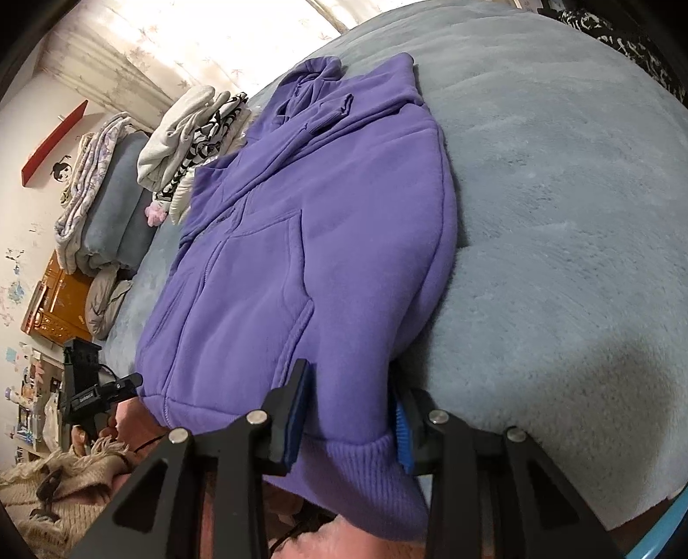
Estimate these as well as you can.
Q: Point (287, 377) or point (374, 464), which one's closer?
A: point (374, 464)
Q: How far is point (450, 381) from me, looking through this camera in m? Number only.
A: 0.101
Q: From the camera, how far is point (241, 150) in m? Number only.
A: 0.505
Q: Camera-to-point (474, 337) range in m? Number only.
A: 0.103
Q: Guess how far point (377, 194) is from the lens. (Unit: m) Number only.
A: 0.169
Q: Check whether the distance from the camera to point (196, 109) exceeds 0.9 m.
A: Nope
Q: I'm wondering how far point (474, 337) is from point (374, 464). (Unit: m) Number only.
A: 0.067
